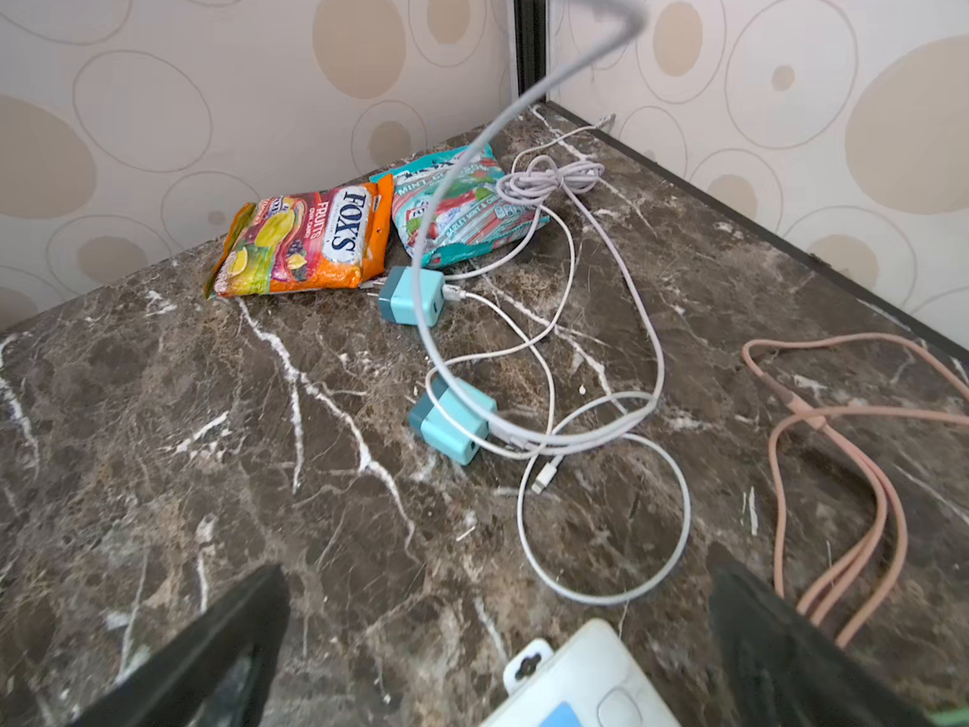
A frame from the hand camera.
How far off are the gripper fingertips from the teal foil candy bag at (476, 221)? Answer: 32.4 cm
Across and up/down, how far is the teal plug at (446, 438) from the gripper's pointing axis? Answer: 3.0 cm left, 8.2 cm down
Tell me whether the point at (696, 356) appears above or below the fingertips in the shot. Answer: above
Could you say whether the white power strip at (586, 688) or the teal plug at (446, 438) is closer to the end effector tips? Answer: the white power strip
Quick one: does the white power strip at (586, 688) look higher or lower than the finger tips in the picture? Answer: lower
